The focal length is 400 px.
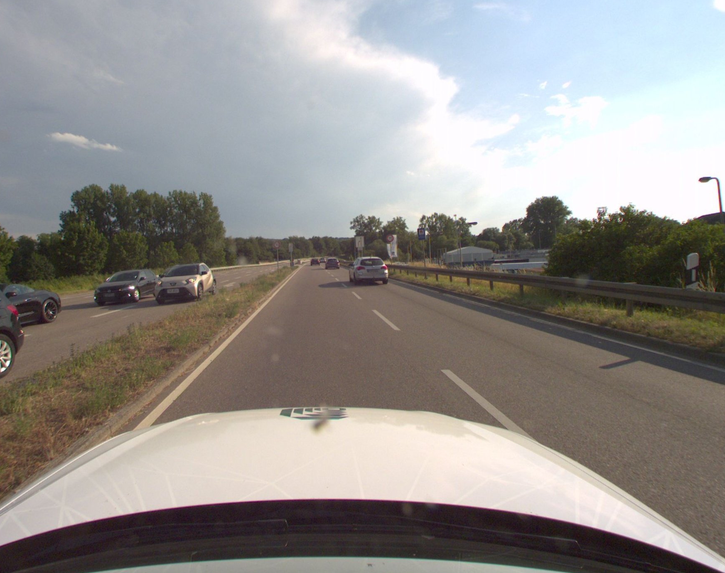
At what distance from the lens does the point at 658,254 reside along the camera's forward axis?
11432 millimetres

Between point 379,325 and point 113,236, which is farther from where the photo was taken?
point 113,236

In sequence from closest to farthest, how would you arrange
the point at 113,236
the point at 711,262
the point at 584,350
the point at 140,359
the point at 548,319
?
the point at 140,359
the point at 584,350
the point at 548,319
the point at 711,262
the point at 113,236

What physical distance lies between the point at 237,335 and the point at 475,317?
561 cm

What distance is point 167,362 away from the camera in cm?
475

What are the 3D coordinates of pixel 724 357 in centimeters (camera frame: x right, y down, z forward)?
(456, 87, 597)

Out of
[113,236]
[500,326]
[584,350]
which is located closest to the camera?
[584,350]

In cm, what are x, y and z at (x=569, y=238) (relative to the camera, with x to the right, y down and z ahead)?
(689, -167, 1477)

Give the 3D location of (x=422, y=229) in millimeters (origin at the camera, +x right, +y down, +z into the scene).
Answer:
(3087, -3097, 22388)

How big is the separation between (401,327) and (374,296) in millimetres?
6691

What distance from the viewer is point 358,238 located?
59.2 meters

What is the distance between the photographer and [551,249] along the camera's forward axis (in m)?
14.9

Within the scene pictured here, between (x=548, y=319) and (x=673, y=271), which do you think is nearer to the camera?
(x=548, y=319)

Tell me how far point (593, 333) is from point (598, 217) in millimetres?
6986

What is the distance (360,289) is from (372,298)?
14.1 ft

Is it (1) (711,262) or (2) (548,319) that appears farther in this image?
(1) (711,262)

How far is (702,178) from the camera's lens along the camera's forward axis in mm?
19411

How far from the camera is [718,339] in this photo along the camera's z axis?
21.3 ft

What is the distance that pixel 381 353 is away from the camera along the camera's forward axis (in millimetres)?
6543

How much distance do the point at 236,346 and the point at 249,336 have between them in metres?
0.87

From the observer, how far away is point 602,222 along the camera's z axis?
13.6 metres

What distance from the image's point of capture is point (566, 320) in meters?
9.14

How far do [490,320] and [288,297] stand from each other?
8370 mm
